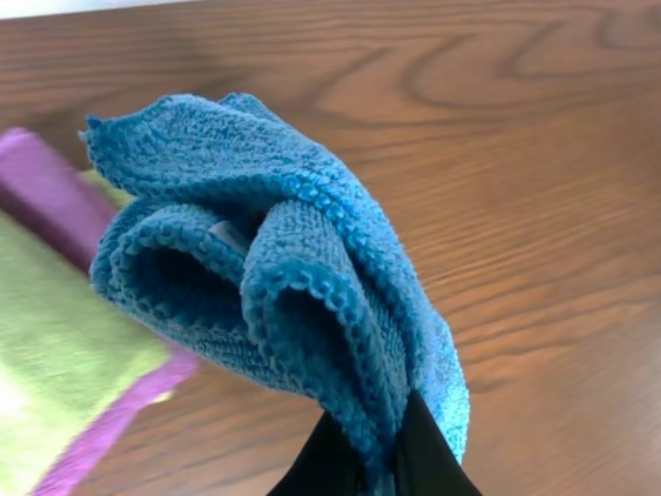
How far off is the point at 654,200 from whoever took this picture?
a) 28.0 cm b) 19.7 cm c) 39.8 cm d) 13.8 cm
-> c
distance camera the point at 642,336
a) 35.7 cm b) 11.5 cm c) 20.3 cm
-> a
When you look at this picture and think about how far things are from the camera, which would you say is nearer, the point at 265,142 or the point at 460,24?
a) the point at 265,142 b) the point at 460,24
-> a
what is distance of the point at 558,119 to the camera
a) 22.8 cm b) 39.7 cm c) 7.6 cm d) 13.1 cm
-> b
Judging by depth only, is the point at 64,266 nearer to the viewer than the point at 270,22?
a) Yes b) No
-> a
